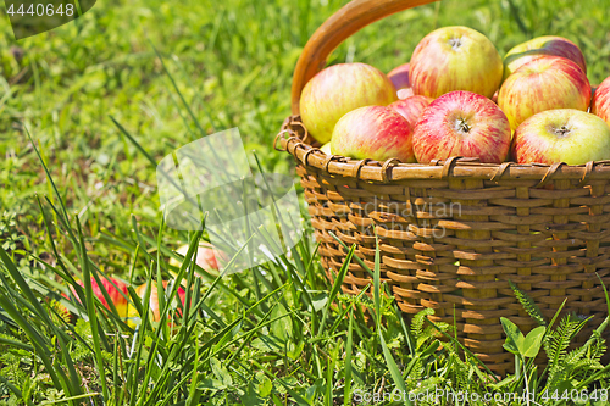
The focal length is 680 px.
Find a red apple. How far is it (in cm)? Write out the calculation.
Pixel: (342, 95)
Edge pixels: (301, 116), (384, 74)
Apparent size = √((384 - 301)² + (116 - 74)²) = 93 px
Real size ≈ 7.0 cm
Distance from the camera = focal length · real size / apparent size = 680 · 7.0 / 93 = 51.2 cm
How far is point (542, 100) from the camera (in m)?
0.462
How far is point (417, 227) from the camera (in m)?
0.417
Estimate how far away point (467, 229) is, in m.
0.403
